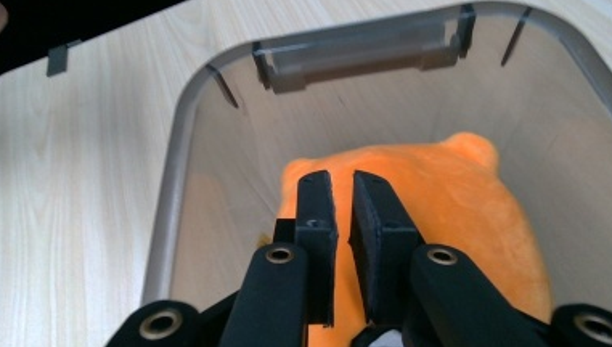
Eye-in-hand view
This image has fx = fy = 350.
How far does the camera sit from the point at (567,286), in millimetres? 207
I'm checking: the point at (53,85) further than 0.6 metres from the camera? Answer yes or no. No.
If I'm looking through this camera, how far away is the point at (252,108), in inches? 7.0
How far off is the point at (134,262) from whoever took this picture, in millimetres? 258
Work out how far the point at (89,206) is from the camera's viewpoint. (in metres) 0.289
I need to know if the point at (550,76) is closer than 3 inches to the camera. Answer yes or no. No.
